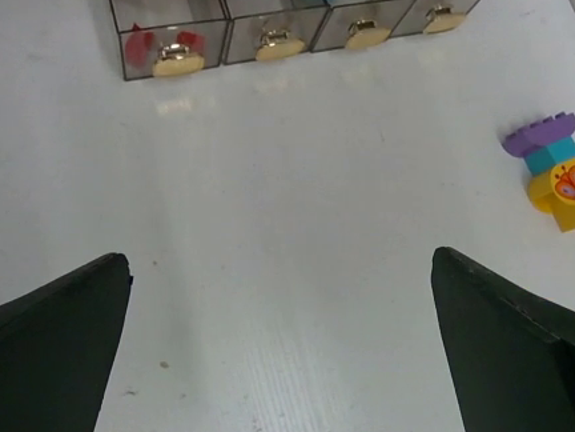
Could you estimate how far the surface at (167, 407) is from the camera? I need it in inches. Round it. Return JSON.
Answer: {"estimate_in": 14}
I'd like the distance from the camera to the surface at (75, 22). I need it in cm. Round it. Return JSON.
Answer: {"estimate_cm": 42}
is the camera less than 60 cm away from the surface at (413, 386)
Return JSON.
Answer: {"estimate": true}
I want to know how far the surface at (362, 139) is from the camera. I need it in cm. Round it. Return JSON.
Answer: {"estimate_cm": 45}
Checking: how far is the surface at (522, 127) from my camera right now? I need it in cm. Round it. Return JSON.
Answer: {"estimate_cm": 47}
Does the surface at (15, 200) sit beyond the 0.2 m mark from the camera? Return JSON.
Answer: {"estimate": true}
